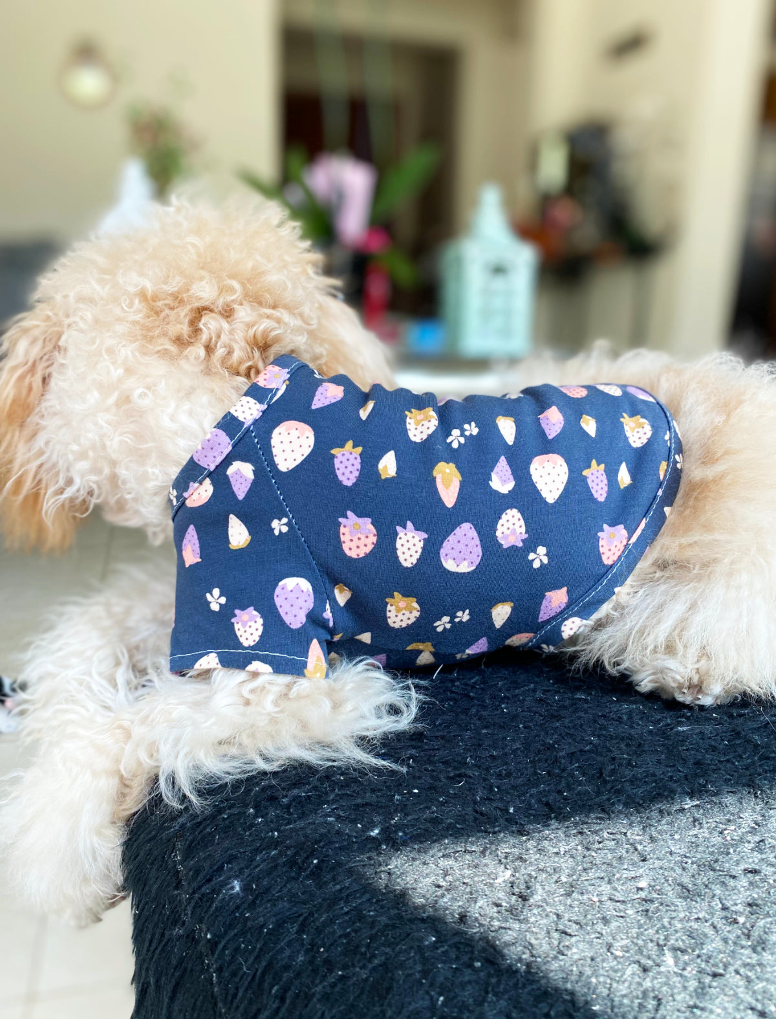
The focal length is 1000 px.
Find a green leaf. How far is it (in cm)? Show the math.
Location: (405, 179)
Edges: (372, 221), (437, 145)
Size in the image = sqrt((437 - 372)^2 + (221 - 145)^2) = 100 px
True size ≈ 16.0 cm
Distance from the camera = focal length * true size / size in the image = 1000 * 16.0 / 100 = 160.0 cm
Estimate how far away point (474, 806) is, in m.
0.70
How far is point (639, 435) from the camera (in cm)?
78.9
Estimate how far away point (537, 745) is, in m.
0.75
